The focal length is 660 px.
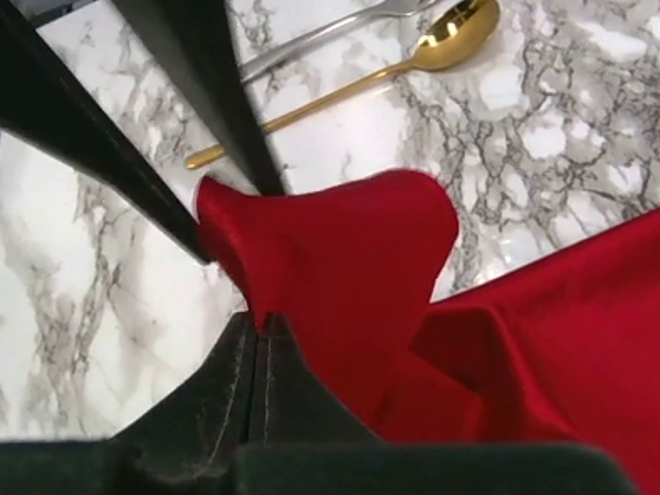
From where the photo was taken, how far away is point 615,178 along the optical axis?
0.329 m

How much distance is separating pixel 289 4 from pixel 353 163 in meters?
0.155

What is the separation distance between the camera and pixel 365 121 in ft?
1.289

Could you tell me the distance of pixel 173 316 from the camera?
36.9 cm

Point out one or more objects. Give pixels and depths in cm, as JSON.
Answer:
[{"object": "gold spoon", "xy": [427, 46], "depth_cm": 38.8}, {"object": "silver fork", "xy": [403, 0], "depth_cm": 42.8}]

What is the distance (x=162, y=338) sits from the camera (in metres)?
0.365

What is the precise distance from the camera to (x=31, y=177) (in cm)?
46.4

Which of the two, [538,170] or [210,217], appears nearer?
[210,217]

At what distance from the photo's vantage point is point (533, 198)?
0.337m

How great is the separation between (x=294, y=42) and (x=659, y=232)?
25.4cm

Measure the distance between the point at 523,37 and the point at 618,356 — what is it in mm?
196

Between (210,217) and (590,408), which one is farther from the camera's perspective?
(590,408)

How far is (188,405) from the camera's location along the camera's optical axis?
0.299 ft

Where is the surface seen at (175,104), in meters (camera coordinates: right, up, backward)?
(-0.108, 0.099, -0.452)

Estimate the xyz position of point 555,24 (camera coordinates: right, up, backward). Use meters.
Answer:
(0.129, 0.128, -0.384)

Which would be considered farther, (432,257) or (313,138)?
(313,138)

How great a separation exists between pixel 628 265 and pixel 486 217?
0.232 ft

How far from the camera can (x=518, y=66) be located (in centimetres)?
37.9
